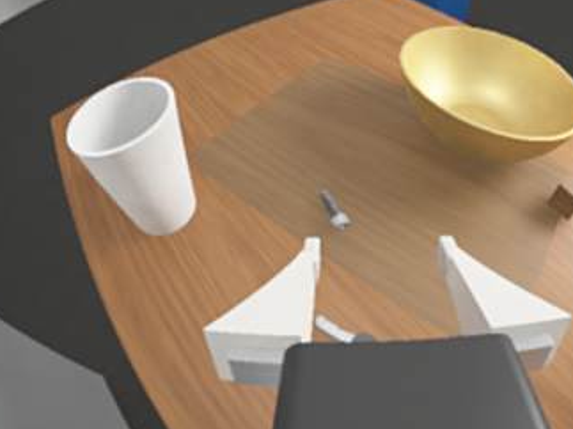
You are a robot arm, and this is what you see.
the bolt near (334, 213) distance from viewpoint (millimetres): 278
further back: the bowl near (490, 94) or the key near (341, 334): bowl
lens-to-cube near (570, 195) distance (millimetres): 247
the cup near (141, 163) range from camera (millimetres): 219
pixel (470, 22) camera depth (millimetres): 1900
